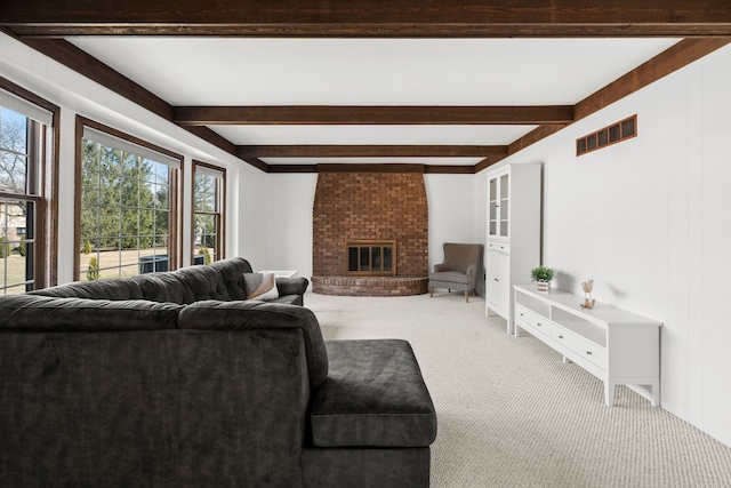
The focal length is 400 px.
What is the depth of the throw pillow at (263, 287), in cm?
439.1
